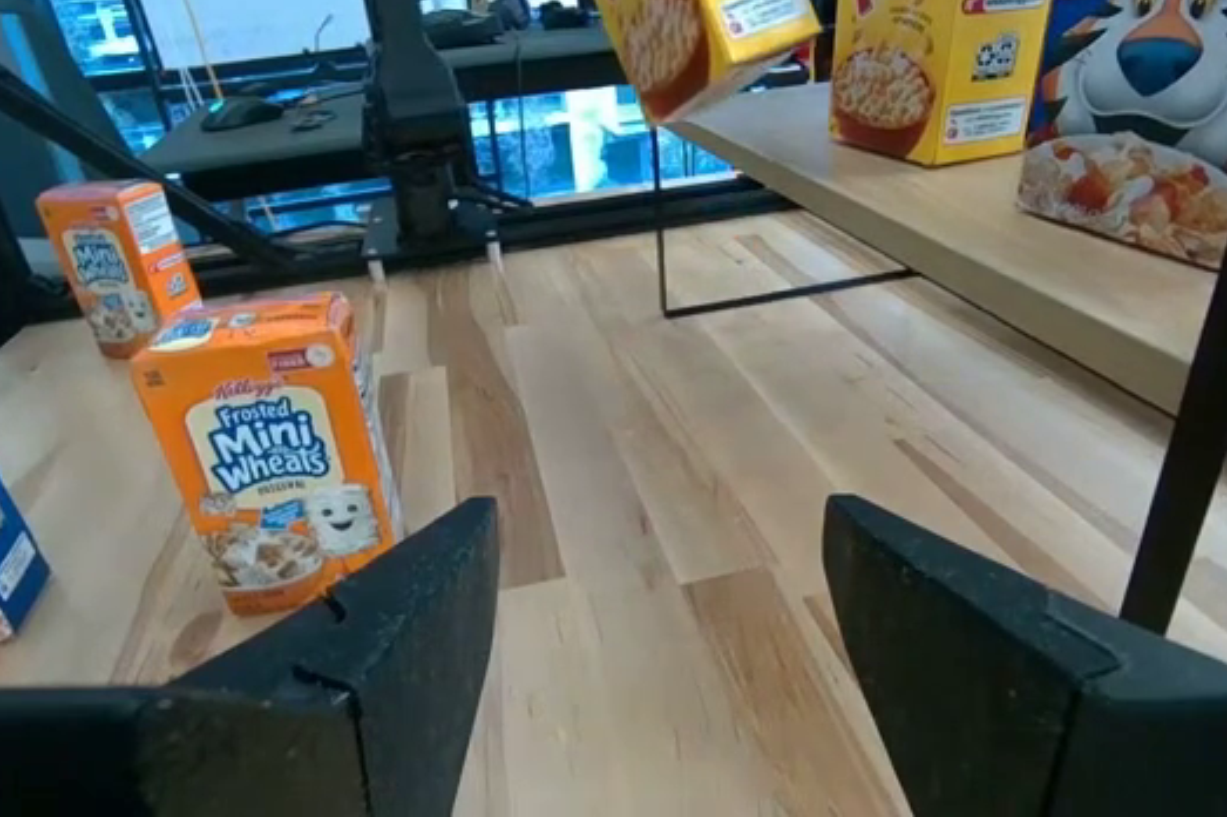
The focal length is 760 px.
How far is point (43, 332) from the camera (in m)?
0.64
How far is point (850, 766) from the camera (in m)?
0.24
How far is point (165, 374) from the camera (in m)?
0.27
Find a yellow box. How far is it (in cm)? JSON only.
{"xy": [707, 26], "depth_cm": 26.3}
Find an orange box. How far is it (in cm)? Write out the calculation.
Position in the image: (106, 219)
Endpoints: (71, 281), (177, 236)
Apparent size = sqrt((177 - 71)^2 + (281 - 236)^2) = 115 px
Real size ≈ 8.4 cm
Depth = focal length * real size / apparent size = 760 * 8.4 / 115 = 55.5 cm
